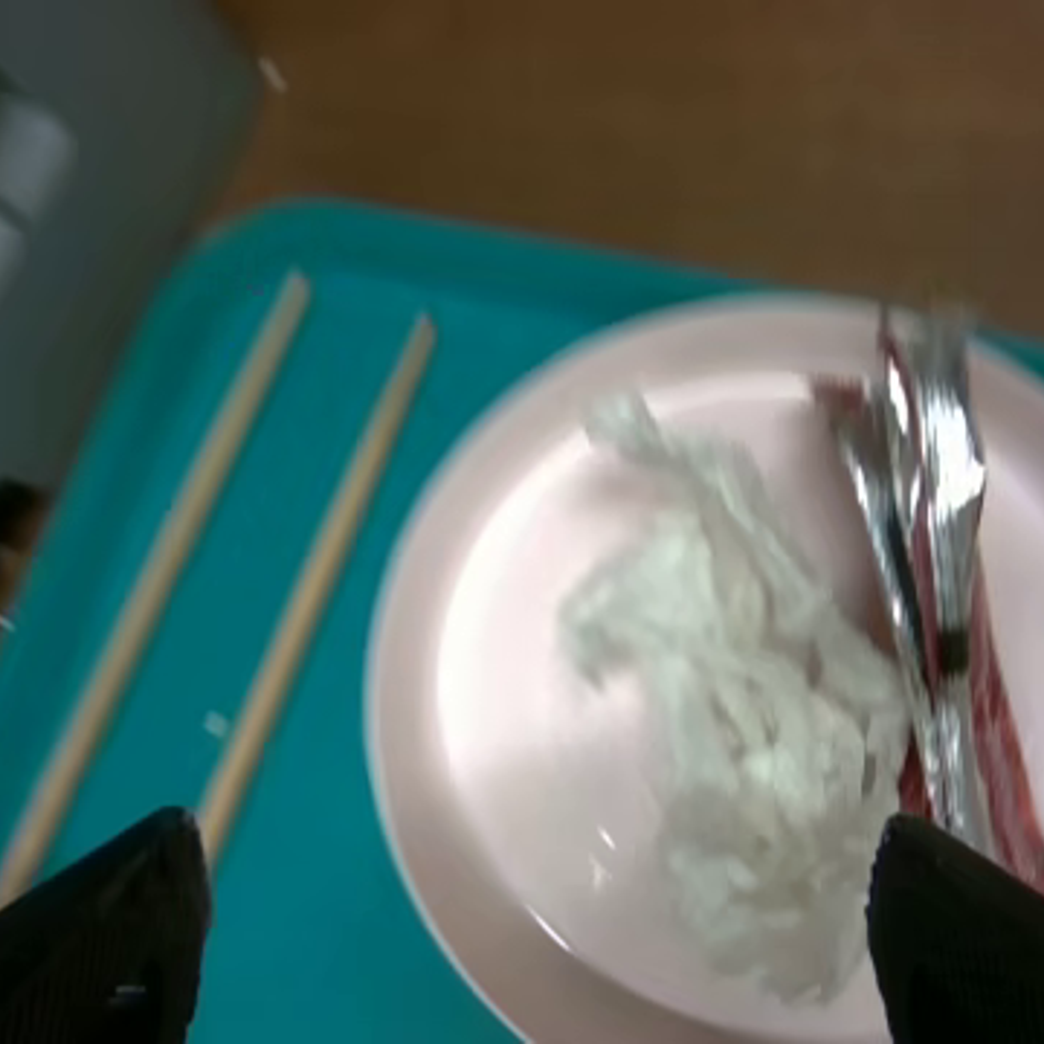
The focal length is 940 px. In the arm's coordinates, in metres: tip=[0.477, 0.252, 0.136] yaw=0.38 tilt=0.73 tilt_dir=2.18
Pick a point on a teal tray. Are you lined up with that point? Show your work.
Teal tray: at (326, 970)
Spot straight below the gripper: (650, 818)
Gap right in the picture ≈ -0.083 m
Gap up in the picture ≈ -0.039 m
Picture right, in the arm's axes = (cos(yaw), sin(yaw)) = (cos(0.38), sin(0.38)) = (0.929, 0.371)
Picture up, in the arm's axes = (-sin(yaw), cos(yaw)) = (-0.371, 0.929)
Move = gap right × picture right + gap up × picture up = -0.083 × (0.929, 0.371) + (-0.039) × (-0.371, 0.929) = (-0.063, -0.067) m
New position = tip + move = (0.477, 0.252) + (-0.063, -0.067) = (0.414, 0.185) m
Length of the move = √((-0.063)² + (-0.067)²) = 0.092 m
Lined up (within 0.02 m)? 0.092 ≥ 0.02, so no
